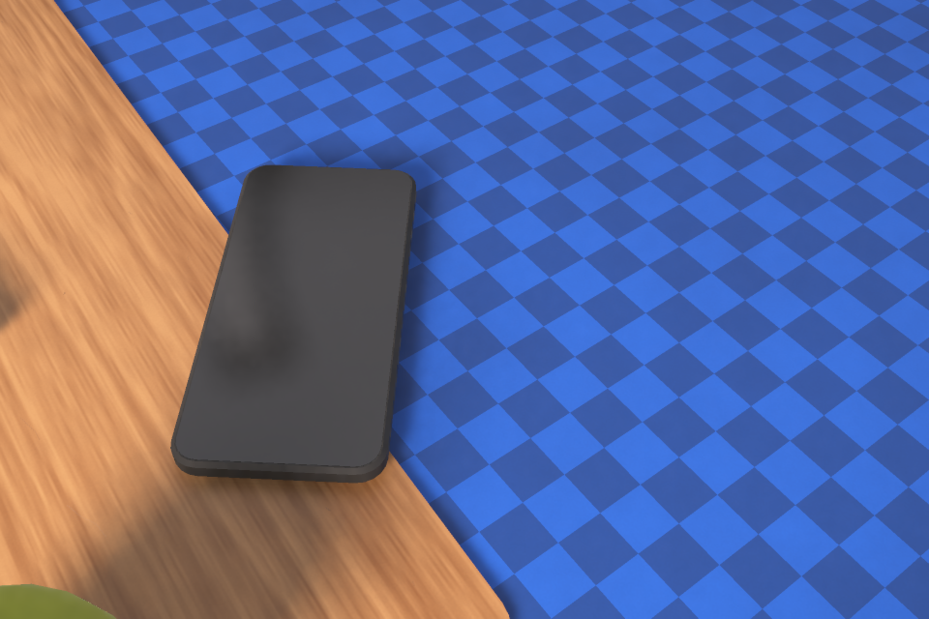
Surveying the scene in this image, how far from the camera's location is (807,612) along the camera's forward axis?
294mm

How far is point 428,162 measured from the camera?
16.68 inches

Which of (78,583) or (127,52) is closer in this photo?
(78,583)

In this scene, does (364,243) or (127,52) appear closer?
(364,243)

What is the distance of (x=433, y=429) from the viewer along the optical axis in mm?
334

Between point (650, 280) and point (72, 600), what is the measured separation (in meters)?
0.234

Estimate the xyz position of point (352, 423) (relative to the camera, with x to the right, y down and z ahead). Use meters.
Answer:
(-0.036, 0.037, 0.322)

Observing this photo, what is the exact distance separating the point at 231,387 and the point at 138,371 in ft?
0.126

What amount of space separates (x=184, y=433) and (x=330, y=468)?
50 millimetres

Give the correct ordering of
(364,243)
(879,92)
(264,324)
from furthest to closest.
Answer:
(879,92) → (364,243) → (264,324)

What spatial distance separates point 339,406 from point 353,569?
5.5 centimetres

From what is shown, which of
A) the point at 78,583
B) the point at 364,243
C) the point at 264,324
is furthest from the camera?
the point at 364,243

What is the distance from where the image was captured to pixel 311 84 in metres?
0.458

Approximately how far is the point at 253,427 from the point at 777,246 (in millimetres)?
216

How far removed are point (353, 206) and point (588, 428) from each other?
0.130 meters

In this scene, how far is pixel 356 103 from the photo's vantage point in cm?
44.9

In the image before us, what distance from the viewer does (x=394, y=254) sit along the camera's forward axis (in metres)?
0.372

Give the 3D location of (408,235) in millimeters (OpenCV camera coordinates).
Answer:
(-21, -29, 381)

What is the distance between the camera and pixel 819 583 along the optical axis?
300mm

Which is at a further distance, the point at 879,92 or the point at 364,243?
the point at 879,92

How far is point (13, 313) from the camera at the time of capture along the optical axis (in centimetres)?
36.1

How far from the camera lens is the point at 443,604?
11.45 inches

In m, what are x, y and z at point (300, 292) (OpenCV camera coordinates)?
(-0.060, -0.006, 0.359)
